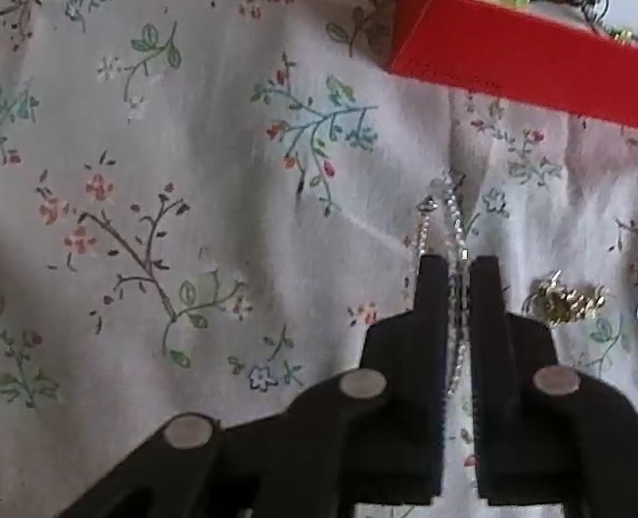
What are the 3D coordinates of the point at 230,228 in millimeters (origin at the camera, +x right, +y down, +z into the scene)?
(-30, -10, 191)

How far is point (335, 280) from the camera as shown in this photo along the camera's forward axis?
0.19 metres

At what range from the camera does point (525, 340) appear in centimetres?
9.2

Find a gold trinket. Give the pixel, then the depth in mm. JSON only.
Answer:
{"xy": [560, 300], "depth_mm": 204}

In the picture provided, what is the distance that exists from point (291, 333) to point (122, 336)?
57mm

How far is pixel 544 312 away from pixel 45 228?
0.19 meters

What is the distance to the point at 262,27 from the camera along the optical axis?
7.72 inches

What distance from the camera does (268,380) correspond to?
0.18m

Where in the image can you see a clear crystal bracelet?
(444, 224)

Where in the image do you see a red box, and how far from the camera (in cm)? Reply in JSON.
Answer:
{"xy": [570, 79], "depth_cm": 19.1}

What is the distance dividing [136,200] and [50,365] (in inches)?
2.62

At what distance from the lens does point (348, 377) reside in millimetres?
90

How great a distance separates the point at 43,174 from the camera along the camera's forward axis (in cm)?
18.7

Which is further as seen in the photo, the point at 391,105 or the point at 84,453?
the point at 391,105

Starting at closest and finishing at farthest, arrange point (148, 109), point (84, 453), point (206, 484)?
point (206, 484)
point (84, 453)
point (148, 109)

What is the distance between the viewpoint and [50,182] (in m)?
0.19

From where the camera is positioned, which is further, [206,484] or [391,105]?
[391,105]

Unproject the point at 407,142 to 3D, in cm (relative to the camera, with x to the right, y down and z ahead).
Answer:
(3.2, -4.3, 20.2)

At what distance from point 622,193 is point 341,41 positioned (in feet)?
0.44

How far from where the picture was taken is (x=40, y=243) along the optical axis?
182 mm
